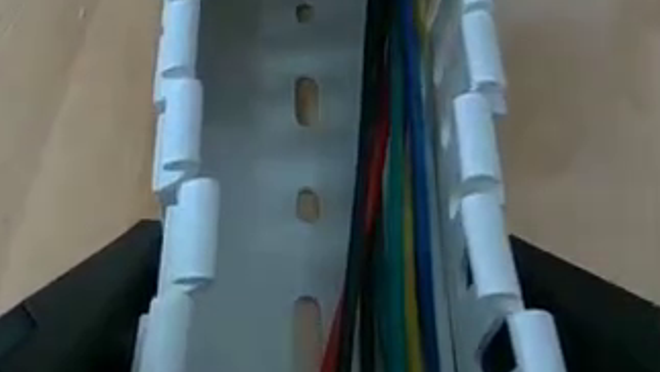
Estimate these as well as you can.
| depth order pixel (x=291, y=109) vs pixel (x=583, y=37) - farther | pixel (x=583, y=37) |
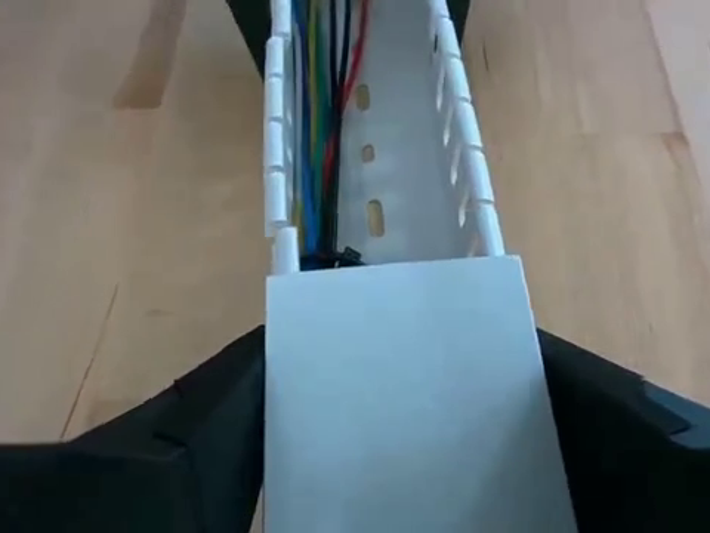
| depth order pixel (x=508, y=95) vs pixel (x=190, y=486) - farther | pixel (x=508, y=95) |
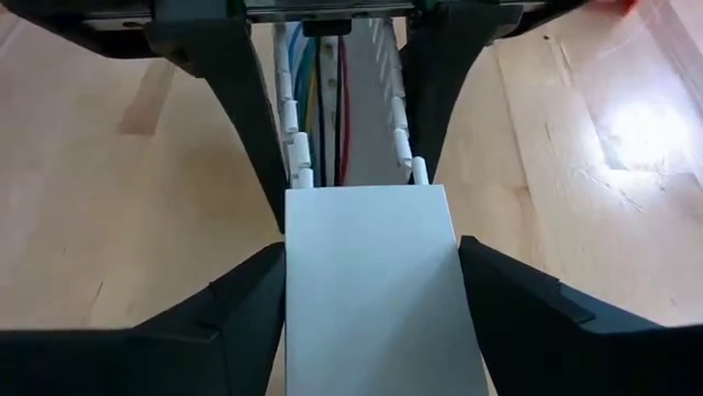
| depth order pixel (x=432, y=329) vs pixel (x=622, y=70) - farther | pixel (x=622, y=70) |
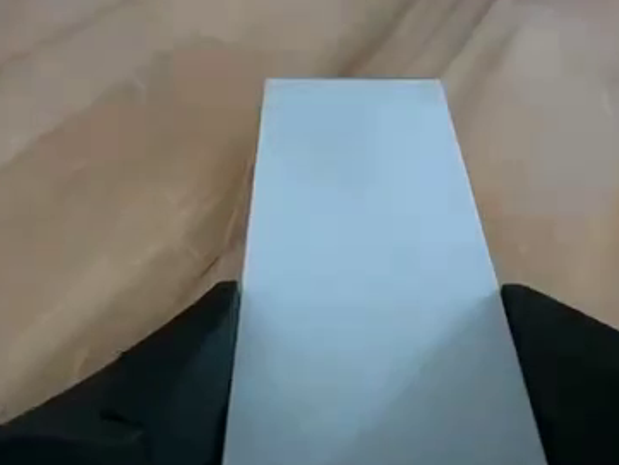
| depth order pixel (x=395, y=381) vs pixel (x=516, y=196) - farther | pixel (x=516, y=196) |
